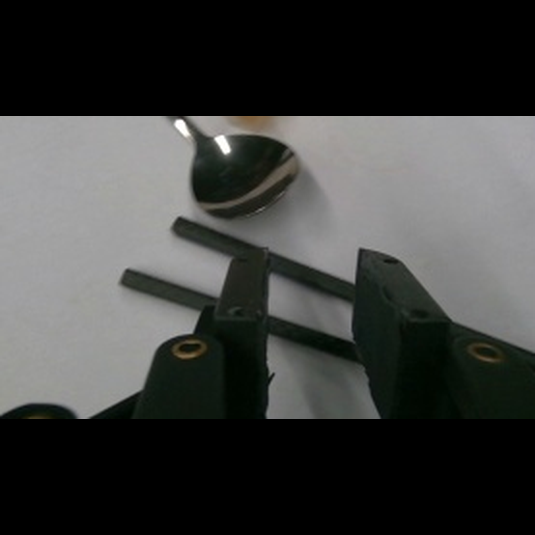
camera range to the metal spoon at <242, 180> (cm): 14
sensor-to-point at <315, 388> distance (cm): 12
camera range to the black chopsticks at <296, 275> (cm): 14
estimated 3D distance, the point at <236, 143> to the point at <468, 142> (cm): 8
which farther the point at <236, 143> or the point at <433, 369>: point at <236, 143>
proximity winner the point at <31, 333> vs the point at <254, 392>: point at <254, 392>
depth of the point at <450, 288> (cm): 13
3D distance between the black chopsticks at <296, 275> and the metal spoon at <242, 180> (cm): 4
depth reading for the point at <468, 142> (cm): 15
